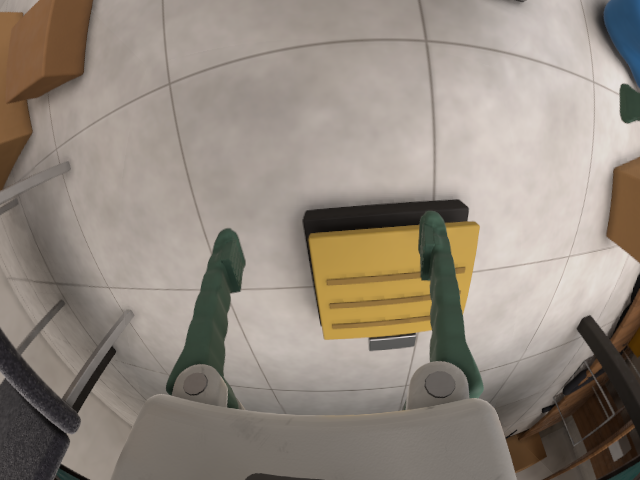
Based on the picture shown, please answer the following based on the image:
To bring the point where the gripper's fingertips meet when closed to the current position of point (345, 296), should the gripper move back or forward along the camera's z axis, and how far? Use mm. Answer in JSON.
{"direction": "forward", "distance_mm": 250}

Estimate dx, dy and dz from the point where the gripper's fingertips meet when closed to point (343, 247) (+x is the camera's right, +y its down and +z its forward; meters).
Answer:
(0.030, 0.012, 0.212)

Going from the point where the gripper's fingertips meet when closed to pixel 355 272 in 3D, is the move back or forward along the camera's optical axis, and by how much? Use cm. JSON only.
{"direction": "forward", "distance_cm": 22.9}

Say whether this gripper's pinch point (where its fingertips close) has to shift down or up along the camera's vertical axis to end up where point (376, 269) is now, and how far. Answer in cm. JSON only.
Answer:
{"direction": "down", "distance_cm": 4.8}

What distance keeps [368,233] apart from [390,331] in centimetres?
20.9

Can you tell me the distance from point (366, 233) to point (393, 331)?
0.695 feet

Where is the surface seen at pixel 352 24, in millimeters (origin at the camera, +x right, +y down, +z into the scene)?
(56, -374, 332)

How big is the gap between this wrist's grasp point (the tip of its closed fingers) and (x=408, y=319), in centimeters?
33.7

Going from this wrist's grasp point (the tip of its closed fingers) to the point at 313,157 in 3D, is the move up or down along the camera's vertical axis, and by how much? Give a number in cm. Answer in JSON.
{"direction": "up", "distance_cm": 15.1}

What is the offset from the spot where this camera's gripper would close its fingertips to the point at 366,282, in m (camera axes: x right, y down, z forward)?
(0.070, 0.070, 0.231)

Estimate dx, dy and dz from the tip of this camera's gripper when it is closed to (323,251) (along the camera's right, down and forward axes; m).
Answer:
(0.000, 0.018, 0.217)

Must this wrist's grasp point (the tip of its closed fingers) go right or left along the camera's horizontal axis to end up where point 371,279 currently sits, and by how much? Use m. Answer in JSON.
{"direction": "right", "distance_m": 0.077}

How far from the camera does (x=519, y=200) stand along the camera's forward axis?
0.453m

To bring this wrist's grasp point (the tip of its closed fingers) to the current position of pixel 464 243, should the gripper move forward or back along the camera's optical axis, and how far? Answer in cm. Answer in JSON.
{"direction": "forward", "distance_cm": 19.4}

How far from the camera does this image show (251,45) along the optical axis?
35.7cm

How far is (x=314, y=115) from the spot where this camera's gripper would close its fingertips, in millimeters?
326

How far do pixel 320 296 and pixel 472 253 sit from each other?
10.66 inches

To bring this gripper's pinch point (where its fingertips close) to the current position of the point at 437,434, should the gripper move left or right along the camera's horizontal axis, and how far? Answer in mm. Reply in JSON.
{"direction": "right", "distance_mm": 19}

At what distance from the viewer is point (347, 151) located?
0.445 meters

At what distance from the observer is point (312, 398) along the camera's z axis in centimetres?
85.6
